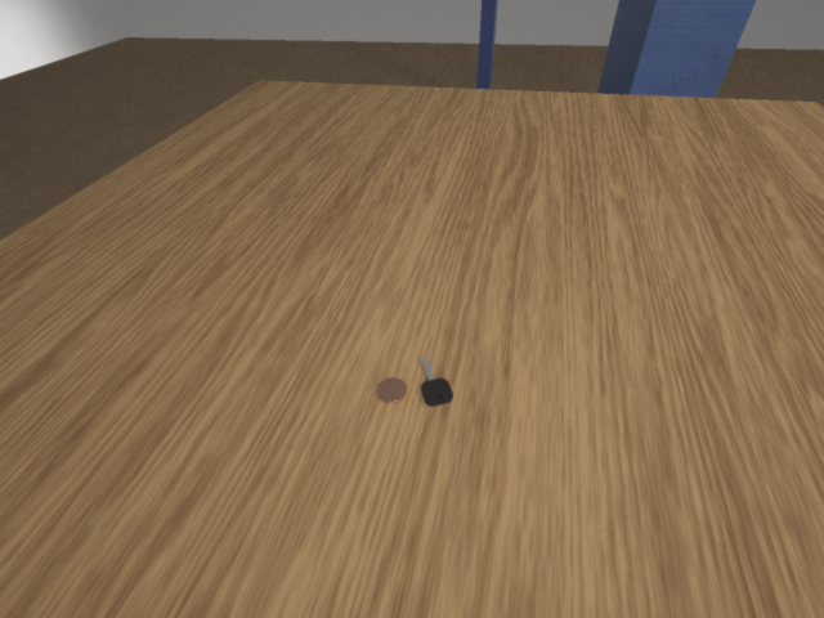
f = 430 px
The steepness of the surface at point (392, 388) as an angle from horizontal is 0°.
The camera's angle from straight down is 47°.
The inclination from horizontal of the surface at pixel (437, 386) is 0°.
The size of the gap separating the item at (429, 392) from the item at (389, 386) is 12 millimeters.
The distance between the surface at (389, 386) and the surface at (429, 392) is 34 millimeters.
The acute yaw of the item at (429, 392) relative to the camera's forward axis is 13°.
